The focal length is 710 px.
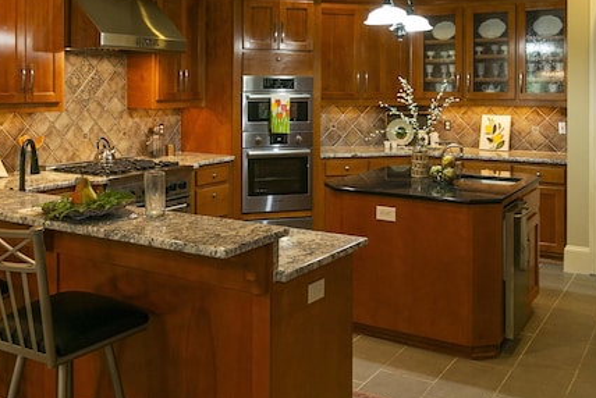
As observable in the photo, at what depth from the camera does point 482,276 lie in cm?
401

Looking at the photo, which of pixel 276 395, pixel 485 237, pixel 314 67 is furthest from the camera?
pixel 314 67

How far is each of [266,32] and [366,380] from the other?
11.4ft

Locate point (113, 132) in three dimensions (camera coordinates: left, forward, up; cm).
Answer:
(150, 567, 54)

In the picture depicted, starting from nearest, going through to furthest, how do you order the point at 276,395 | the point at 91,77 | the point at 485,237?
1. the point at 276,395
2. the point at 485,237
3. the point at 91,77

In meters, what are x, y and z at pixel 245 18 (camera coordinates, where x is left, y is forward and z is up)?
(0.45, 6.07, 1.57)

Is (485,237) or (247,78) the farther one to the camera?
(247,78)

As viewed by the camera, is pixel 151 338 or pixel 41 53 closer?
pixel 151 338

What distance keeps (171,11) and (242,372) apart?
409 cm

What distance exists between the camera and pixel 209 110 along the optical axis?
622 cm

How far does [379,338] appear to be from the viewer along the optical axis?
436 cm

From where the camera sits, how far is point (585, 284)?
223 inches

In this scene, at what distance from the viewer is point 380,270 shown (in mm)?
4251

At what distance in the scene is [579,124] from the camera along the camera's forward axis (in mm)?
5824

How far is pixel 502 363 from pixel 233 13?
3631 mm

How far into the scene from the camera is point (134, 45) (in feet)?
16.4

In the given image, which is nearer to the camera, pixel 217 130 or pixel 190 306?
pixel 190 306

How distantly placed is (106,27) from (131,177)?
42.2 inches

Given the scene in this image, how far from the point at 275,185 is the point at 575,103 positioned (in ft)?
8.55

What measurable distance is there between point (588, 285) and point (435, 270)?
214 centimetres

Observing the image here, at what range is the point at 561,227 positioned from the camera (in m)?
6.23

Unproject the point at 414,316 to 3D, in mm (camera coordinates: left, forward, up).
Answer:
(-676, 4193, -684)

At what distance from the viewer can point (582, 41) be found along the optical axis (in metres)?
5.74
